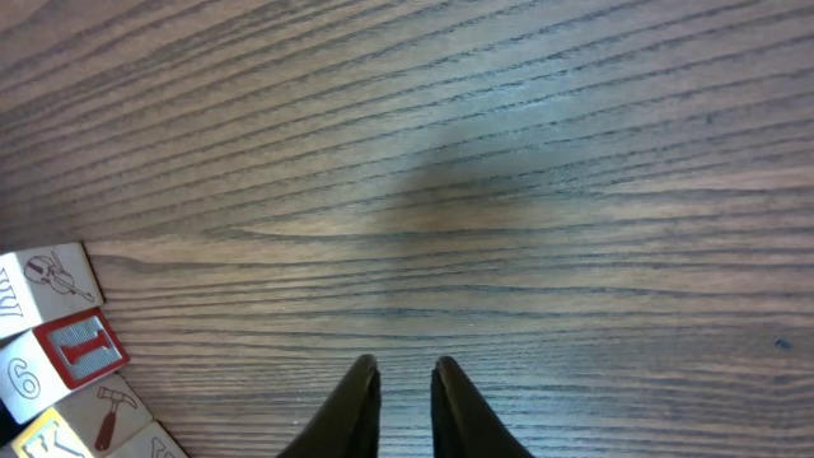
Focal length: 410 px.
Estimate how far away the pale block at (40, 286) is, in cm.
16.6
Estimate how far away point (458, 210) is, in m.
0.16
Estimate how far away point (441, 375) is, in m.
0.08
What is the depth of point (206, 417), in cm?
18.6
